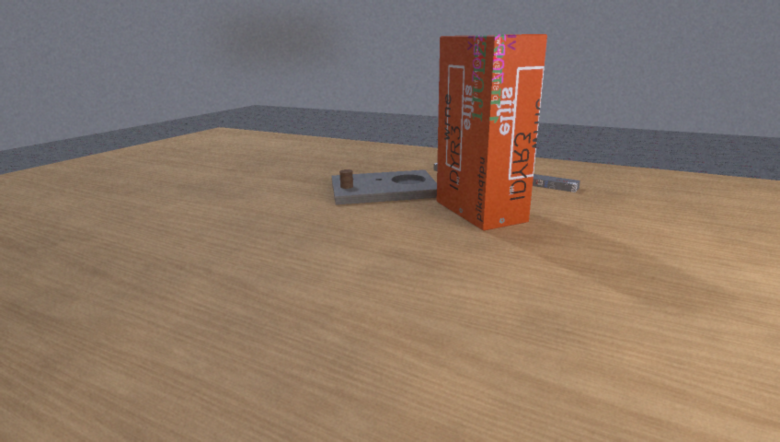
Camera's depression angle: 22°
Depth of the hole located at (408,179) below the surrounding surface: 0.5 cm
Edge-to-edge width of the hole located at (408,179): 3.3 cm
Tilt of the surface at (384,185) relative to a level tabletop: 1°
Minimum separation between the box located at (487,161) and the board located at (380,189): 0.9 cm
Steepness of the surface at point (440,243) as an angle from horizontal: 0°
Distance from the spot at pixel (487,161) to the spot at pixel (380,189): 12.2 cm
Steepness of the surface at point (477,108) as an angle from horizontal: 90°
